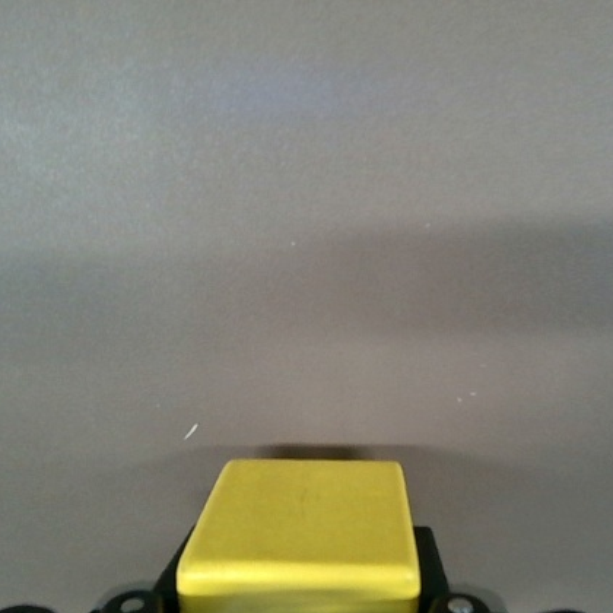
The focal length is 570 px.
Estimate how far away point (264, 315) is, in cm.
16.4
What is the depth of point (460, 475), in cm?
17.6
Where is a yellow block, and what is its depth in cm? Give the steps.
Position in the image: (302, 542)
Opposite edges: (175, 579), (421, 579)
Span in pixels = 421 - 175 = 246 px
Actual span ≈ 5.0 cm
Depth = focal length × actual span / span in pixels = 570 × 5.0 / 246 = 11.6 cm
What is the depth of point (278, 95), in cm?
14.9
